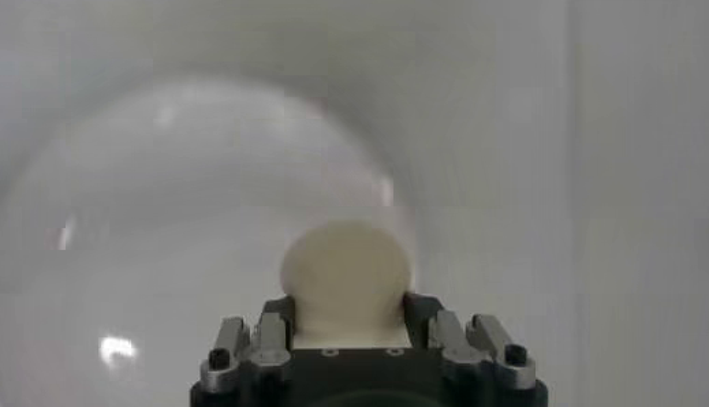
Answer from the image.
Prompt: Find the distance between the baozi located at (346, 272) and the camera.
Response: roughly 23cm

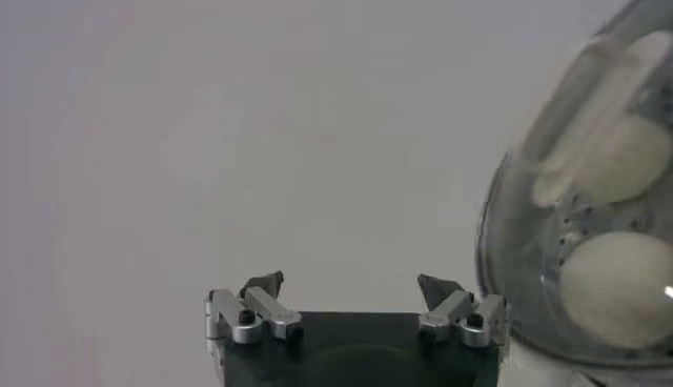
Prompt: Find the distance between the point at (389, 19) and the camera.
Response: roughly 49cm

